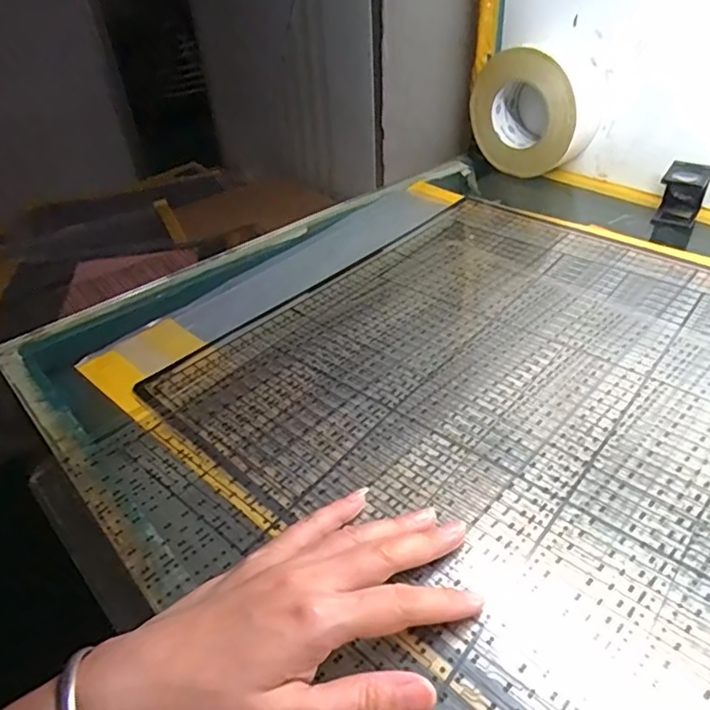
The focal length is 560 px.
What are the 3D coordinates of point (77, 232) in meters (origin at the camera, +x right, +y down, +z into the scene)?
(-0.573, -0.253, 1.163)

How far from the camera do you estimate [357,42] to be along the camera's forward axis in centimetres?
114.6

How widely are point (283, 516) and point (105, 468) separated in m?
0.125

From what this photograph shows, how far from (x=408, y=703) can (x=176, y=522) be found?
161mm

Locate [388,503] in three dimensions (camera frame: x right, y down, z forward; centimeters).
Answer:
(1.9, 8.6, 32.6)

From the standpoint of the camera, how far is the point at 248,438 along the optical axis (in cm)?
37.1

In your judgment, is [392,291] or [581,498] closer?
[581,498]

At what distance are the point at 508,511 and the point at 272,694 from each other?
15.8 centimetres

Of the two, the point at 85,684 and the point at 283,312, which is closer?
the point at 85,684

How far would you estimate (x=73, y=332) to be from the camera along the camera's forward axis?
49.7 centimetres

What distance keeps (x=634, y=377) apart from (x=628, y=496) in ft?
0.365

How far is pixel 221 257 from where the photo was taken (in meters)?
0.574

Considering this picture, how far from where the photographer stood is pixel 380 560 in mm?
270

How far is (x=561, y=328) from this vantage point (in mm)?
447

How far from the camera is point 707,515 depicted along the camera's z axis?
308 mm

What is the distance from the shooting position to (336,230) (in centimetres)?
61.4

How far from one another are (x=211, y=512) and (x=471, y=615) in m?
0.155

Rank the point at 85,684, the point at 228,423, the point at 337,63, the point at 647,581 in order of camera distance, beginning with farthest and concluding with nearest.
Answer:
1. the point at 337,63
2. the point at 228,423
3. the point at 647,581
4. the point at 85,684

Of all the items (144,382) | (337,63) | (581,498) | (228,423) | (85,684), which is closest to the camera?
(85,684)

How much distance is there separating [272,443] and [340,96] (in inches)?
40.51

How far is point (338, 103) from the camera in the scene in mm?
1204

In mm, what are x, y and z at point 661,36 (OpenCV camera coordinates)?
(313, -325, 575)

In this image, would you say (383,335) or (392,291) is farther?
(392,291)
